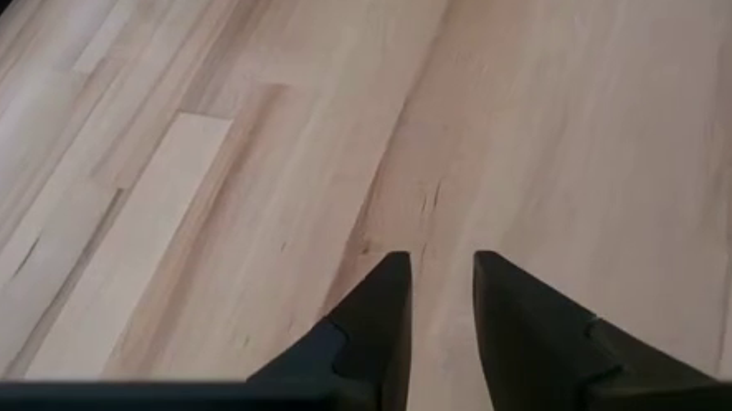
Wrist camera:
Do you think the surface at x=389, y=264 or the surface at x=726, y=169 is closer to the camera? Tell me briefly.
The surface at x=389, y=264, I think.
Next, the distance between the surface at x=726, y=169 and the surface at x=602, y=342. Answer in inches. Answer in a sentence.
I'd say 6.1 in.
How far back from the surface at x=602, y=342 is the surface at x=142, y=347 along the optical axis? Answer in inches. Answer in a sentence.
My estimate is 7.0 in.
Estimate the distance that separates the surface at x=142, y=347 and the surface at x=389, y=264. Answer in inches. Answer in a sentence.
I'd say 7.4 in.
Which of these two is further from the camera: the surface at x=98, y=172, the surface at x=524, y=61? Tell me briefly.
Looks like the surface at x=98, y=172.
Checking: how far is the surface at x=121, y=116 from my camera right now? Answer in inches. Tell me briefly.
12.9 in or so.
So how far is the surface at x=524, y=61 from the surface at x=121, y=116? Answer in inches. Answer in a sentence.
The distance is about 9.3 in.
